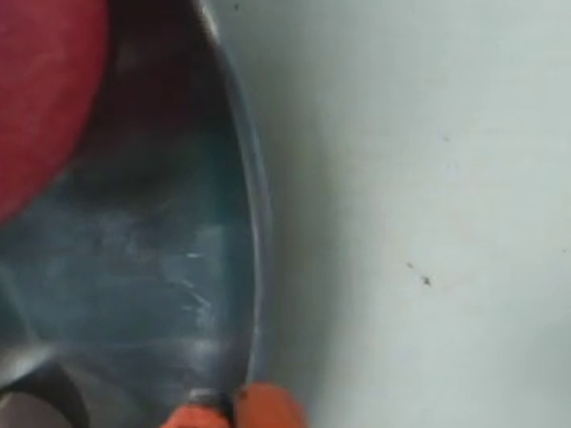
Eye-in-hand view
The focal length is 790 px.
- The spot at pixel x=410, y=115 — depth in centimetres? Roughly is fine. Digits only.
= 17
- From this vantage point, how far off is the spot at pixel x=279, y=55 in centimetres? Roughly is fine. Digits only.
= 17
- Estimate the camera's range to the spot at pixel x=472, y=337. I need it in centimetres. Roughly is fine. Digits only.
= 18
